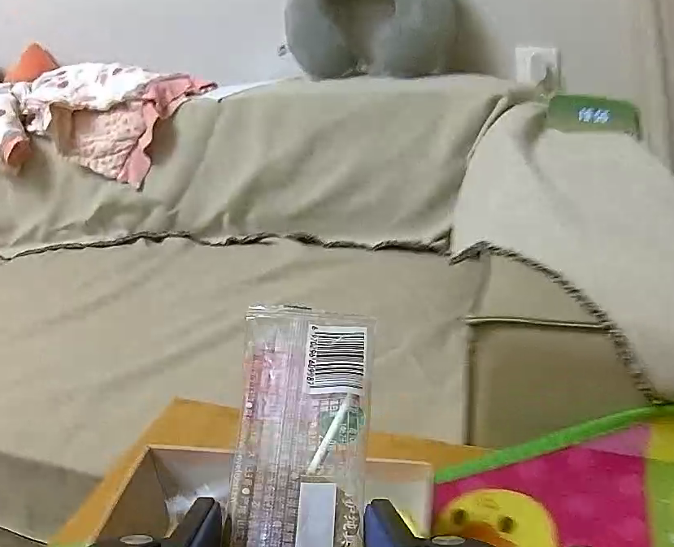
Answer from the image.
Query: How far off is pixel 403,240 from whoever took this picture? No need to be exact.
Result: Estimated at 105 cm.
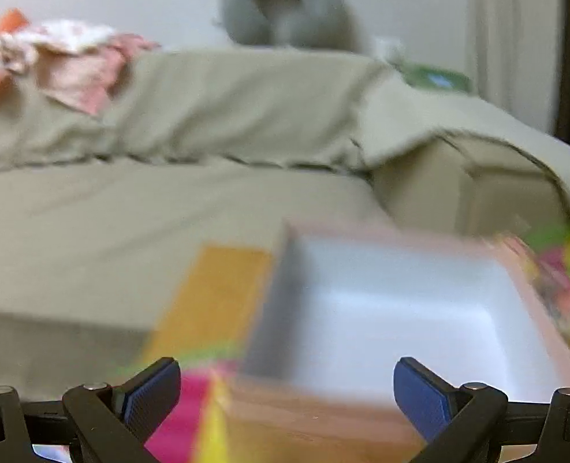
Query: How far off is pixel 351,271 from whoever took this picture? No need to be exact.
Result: Estimated at 37 cm.
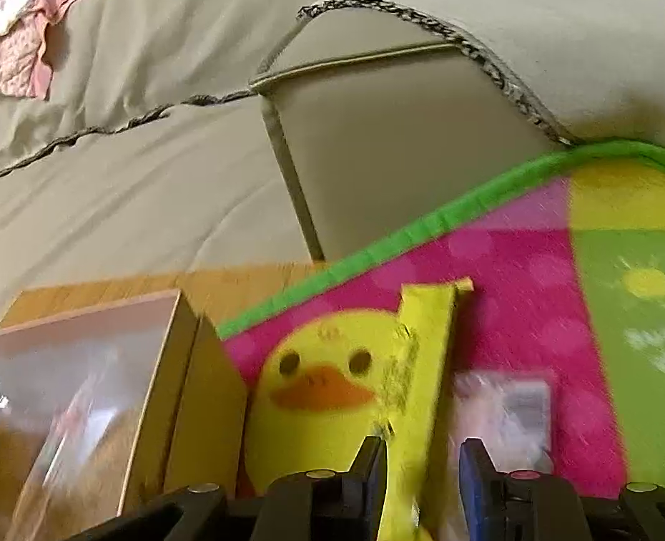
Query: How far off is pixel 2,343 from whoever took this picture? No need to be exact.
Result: Estimated at 24 cm.
